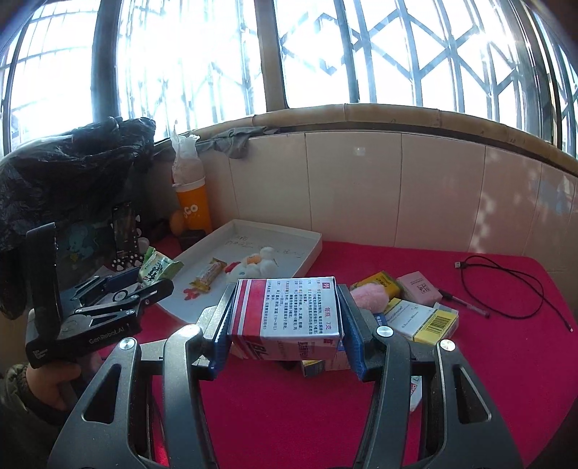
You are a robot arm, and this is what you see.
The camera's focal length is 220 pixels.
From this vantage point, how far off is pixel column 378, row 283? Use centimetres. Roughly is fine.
33 centimetres

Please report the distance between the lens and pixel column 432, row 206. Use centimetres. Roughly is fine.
40 centimetres

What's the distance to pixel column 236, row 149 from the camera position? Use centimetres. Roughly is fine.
47 centimetres

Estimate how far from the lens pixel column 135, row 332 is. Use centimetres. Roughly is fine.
13 centimetres

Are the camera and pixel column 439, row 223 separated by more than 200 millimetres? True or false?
True

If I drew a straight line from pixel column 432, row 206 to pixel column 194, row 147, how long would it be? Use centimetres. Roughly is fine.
55 centimetres

